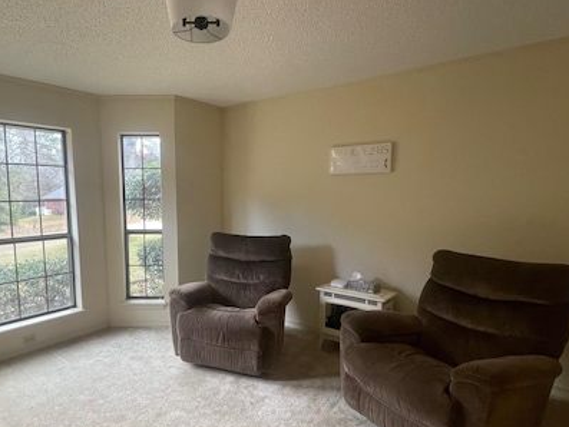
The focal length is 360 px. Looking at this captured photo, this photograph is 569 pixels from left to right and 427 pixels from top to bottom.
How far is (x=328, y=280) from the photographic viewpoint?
3.58 meters

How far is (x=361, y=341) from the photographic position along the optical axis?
2323mm

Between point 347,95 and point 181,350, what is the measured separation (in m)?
2.61

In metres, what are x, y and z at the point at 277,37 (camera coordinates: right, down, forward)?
(-0.08, -1.07, 2.32)

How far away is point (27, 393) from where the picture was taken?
2141 millimetres

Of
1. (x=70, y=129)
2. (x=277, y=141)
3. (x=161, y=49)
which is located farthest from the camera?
(x=277, y=141)

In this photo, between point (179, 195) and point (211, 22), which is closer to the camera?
point (211, 22)

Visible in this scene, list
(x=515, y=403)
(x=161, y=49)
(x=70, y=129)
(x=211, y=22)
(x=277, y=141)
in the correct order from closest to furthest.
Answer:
(x=211, y=22) → (x=515, y=403) → (x=161, y=49) → (x=70, y=129) → (x=277, y=141)

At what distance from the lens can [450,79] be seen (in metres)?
3.02

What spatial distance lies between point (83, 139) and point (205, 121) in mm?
1267

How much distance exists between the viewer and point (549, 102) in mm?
2752

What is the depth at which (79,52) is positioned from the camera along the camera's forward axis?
88.8 inches

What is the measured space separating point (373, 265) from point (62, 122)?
10.1ft

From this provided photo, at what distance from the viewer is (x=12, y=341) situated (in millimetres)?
2620

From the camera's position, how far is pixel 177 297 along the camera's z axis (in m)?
2.82

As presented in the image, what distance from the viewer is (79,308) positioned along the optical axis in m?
3.15

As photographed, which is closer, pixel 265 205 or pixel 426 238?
pixel 426 238

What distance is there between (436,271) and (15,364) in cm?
330

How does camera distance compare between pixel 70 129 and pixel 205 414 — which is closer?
pixel 205 414

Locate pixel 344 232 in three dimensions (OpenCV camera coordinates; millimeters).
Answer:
(501, 194, 3490)

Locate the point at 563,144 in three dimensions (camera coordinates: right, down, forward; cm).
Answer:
(171, -42, 273)

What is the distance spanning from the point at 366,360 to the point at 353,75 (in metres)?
2.22

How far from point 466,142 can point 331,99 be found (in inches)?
45.4
